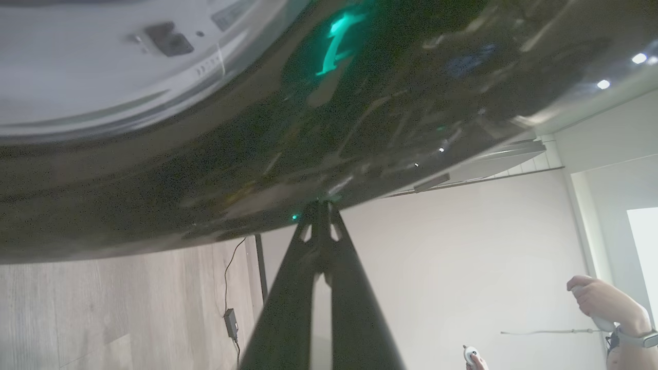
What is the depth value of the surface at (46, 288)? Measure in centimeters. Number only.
46.5
